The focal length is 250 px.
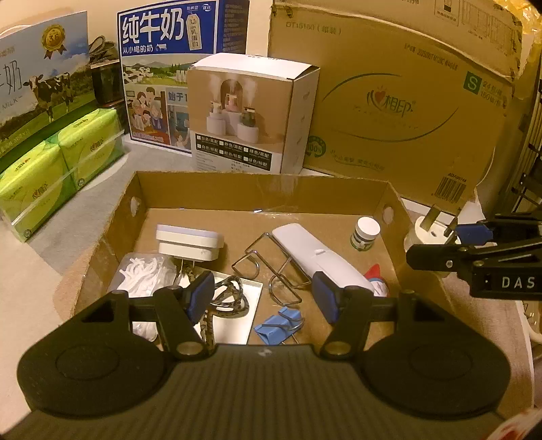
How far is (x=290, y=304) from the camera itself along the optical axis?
24.8 cm

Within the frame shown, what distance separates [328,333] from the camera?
226 mm

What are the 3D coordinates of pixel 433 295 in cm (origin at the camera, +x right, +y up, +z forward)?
(17.4, -8.4, 20.8)

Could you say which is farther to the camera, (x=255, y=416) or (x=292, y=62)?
(x=292, y=62)

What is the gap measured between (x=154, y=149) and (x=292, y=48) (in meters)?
0.31

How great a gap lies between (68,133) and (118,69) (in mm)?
177

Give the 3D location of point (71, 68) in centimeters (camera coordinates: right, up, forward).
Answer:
(-32.7, 24.8, 27.7)

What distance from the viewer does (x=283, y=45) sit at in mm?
315

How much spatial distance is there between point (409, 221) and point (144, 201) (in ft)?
1.11

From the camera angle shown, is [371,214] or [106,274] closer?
[106,274]

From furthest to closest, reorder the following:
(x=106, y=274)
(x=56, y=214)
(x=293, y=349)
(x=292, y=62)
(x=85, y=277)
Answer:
(x=56, y=214) > (x=292, y=62) > (x=106, y=274) > (x=85, y=277) > (x=293, y=349)

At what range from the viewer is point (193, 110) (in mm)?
291

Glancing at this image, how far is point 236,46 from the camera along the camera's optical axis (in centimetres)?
33.2

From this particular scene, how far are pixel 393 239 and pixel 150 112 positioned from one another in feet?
1.50

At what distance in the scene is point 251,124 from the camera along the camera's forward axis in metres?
0.27

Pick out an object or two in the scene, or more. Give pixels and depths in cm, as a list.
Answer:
- blue binder clip [276,326]: 21.4 cm

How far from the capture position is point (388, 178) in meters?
0.40

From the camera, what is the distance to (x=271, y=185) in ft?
1.02
